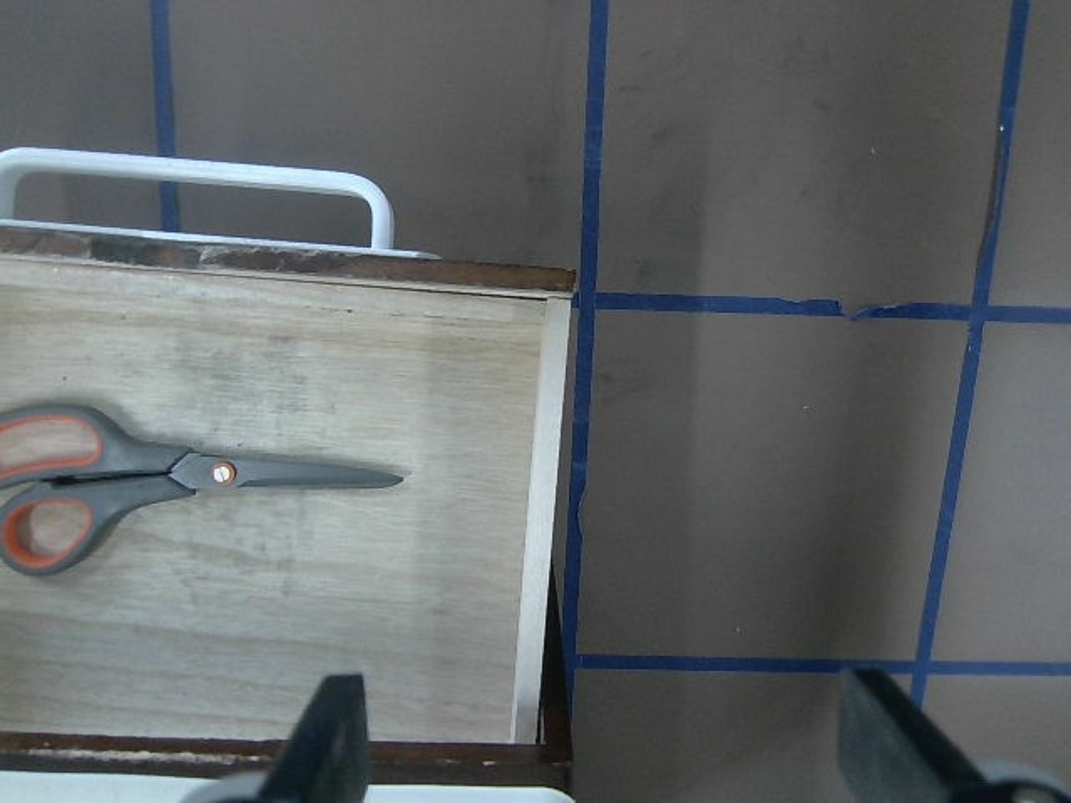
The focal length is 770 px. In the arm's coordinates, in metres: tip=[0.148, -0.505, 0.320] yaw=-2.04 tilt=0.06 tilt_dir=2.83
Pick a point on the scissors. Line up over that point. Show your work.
Scissors: at (94, 472)
Where the gripper would land: (565, 483)
Gap right in the image: about -0.209 m
Gap up in the image: about 0.001 m
Image right, in the arm's axes = (cos(yaw), sin(yaw)) = (cos(-2.04), sin(-2.04)) = (-0.452, -0.892)
Image up, in the arm's axes = (-sin(yaw), cos(yaw)) = (0.892, -0.452)
Move = gap right * image right + gap up * image up = -0.209 * (-0.452, -0.892) + 0.001 * (0.892, -0.452) = (0.095, 0.186) m
Goal = tip + move = (0.148, -0.505) + (0.095, 0.186) = (0.243, -0.319) m
Distance to move = sqrt(0.095^2 + 0.186^2) = 0.209 m
Lined up to begin with (within 0.02 m)? 0.209 >= 0.02, so no
